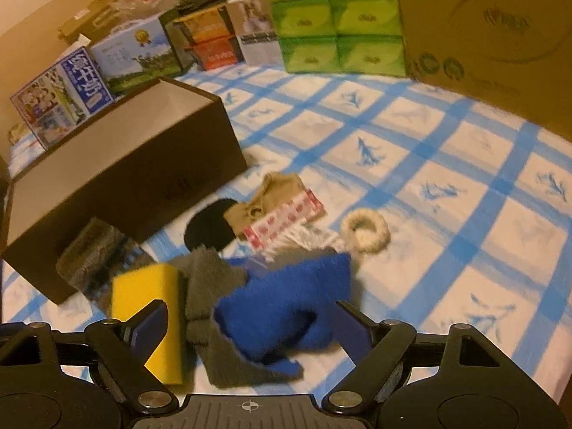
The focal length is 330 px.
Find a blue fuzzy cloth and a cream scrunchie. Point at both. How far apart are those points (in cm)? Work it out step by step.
Blue fuzzy cloth: at (280, 312), depth ≈ 24.0 cm
Cream scrunchie: at (364, 231), depth ≈ 31.8 cm
Difference across the image ≈ 11.2 cm
Depth difference = 31.8 - 24.0 = 7.8 cm
Distance = √(difference across the image² + depth difference²) = √(11.2² + 7.8²) = 13.6 cm
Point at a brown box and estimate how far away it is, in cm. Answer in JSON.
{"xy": [142, 161], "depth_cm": 36.5}
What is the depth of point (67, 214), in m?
0.341
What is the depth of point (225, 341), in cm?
23.8
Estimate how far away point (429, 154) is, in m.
0.366
